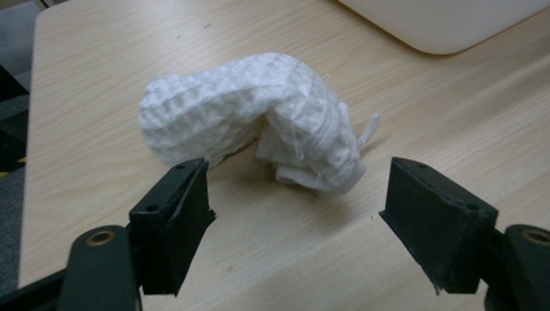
- What is the distance between the camera and the surface at (25, 275), in cm? Tell me briefly.
- I'd say 16.8 centimetres.
- What's the depth to the surface at (319, 127), in cm? Tell me briefly.
- Roughly 13.4 centimetres.
- Relative to the surface at (219, 205), how far back does the surface at (226, 44) sit, in cm? Tell me briefly.
- About 9.8 centimetres.
- Is the surface at (151, 277) less than 4.1 centimetres from the camera? Write 1 for yes and 0 for no.
- 0
